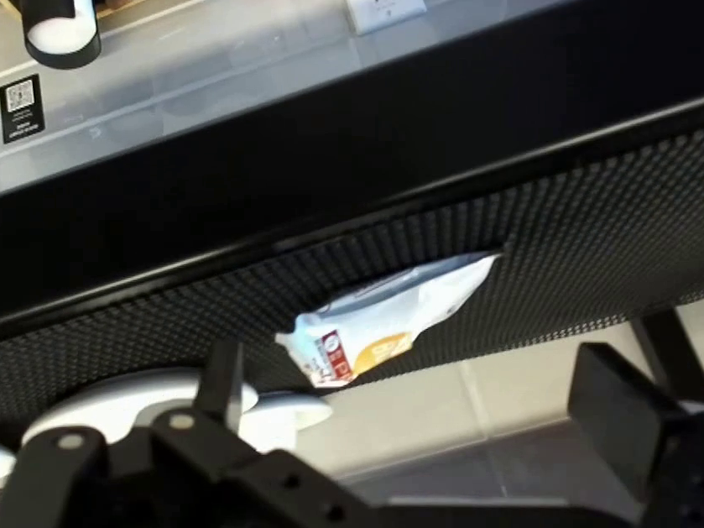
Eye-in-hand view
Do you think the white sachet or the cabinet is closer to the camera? the cabinet
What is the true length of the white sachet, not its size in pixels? 8.1 centimeters
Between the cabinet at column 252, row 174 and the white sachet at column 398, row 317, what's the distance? 8.1 centimeters
